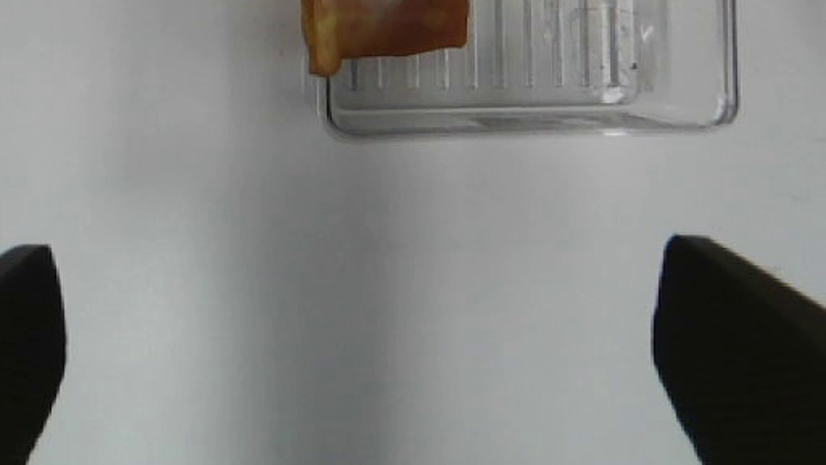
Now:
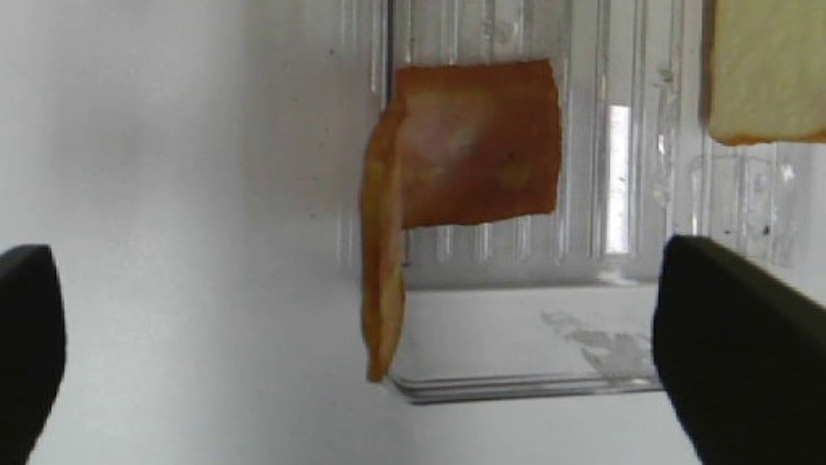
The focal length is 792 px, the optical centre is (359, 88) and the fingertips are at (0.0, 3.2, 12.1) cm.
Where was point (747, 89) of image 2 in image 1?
out of view
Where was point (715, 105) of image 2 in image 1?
out of view
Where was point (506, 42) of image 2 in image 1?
out of view
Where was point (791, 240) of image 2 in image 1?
[654, 72]
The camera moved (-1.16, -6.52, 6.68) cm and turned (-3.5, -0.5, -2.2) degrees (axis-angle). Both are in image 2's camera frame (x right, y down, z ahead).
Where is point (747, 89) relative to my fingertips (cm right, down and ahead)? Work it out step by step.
In image 1: out of view, so can't triangulate
Depth by eye ~ 21.1 cm
Right of the camera = (x - centre x) * depth / focal length = (747 - 359) * 21.1 / 792 = 10.3 cm
Down from the camera = (y - centre y) * depth / focal length = (89 - 88) * 21.1 / 792 = 0.0 cm
Offset = (right, down, depth) - fingertips = (10.3, 0.0, 21.1) - (0.0, 3.2, 12.1) = (10.3, -3.2, 9.0) cm
If I closed now, would that point be between the fingertips? no
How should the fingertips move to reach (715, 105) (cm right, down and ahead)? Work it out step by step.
In image 1: out of view, so can't triangulate
Depth by eye ~ 22.2 cm
Right of the camera = (x - centre x) * depth / focal length = (715 - 359) * 22.2 / 792 = 10.0 cm
Down from the camera = (y - centre y) * depth / focal length = (105 - 88) * 22.2 / 792 = 0.5 cm
Offset = (right, down, depth) - fingertips = (10.0, 0.5, 22.2) - (0.0, 3.2, 12.1) = (10.0, -2.7, 10.1) cm
If I closed now, would that point be between the fingertips? no
